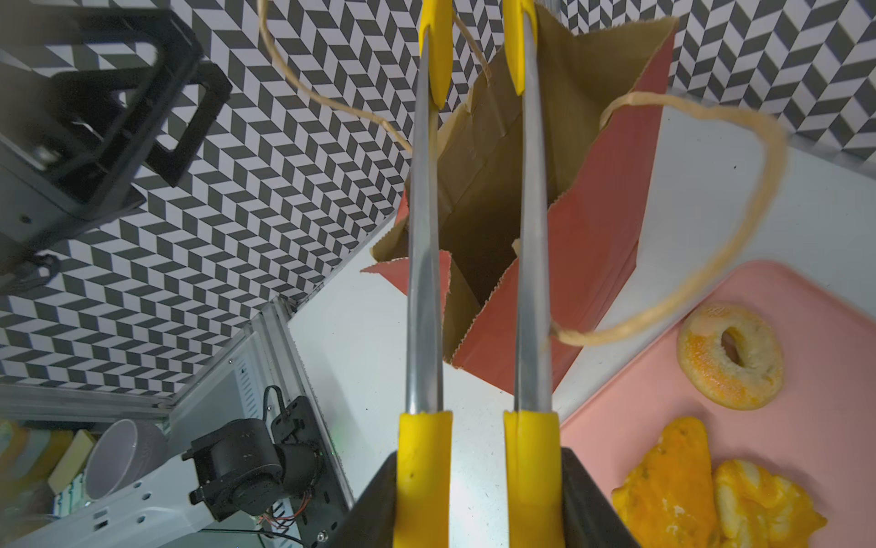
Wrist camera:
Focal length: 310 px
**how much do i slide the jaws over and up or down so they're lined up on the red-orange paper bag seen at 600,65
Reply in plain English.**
8.5 centimeters to the right and 11.6 centimeters up in the gripper frame.

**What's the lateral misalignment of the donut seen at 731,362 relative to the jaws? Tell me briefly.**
That's 26.2 centimeters to the right.

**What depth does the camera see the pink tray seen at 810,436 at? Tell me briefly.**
About 27.9 centimeters.

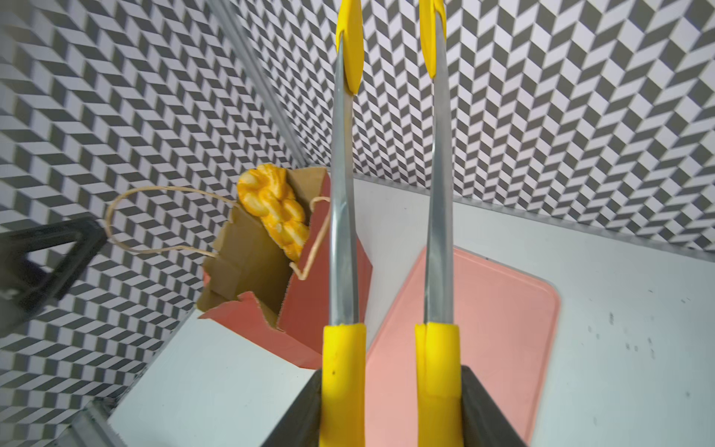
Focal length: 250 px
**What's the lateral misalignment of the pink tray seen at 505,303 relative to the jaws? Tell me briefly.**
That's 24.0 centimeters to the right.

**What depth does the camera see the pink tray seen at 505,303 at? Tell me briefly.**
About 46.4 centimeters.

